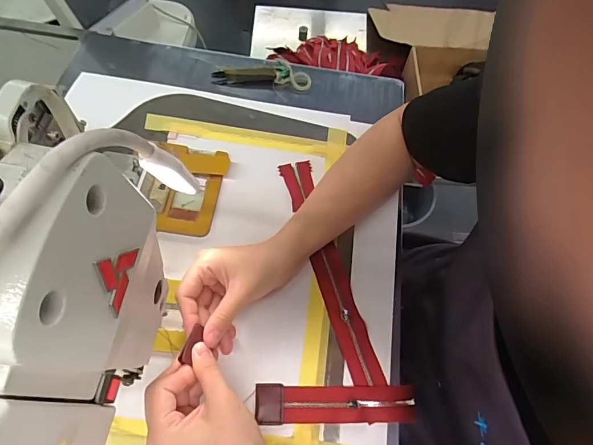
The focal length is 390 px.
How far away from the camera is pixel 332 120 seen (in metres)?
0.523

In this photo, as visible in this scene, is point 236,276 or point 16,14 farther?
point 16,14

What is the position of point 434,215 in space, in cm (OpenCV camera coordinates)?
(40.0, -1.9, 114.1)

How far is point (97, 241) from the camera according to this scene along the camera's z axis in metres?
0.185

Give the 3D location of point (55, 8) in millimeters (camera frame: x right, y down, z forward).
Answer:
(-381, -338, 625)

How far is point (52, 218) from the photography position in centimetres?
15.8

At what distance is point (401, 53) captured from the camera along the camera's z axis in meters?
0.906

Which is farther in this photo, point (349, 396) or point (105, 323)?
point (349, 396)

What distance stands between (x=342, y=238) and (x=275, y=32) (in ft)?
2.649

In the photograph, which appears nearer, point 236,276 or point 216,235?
point 236,276

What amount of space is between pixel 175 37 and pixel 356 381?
722mm

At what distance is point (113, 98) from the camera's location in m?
0.544

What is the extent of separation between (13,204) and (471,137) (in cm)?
40.1

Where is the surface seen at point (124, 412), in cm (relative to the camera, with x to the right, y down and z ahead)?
(-15.3, 16.9, 35.2)

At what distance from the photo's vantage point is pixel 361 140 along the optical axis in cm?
44.5

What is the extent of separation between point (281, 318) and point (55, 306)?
0.256 metres

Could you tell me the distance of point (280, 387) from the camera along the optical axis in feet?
1.225

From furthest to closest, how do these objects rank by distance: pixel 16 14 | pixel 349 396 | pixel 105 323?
pixel 16 14 → pixel 349 396 → pixel 105 323

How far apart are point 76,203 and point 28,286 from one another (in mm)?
38

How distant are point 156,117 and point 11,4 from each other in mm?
567

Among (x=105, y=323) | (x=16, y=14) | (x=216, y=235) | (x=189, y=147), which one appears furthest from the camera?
(x=16, y=14)

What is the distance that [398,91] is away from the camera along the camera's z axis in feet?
1.810

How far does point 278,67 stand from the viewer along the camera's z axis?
0.545 metres
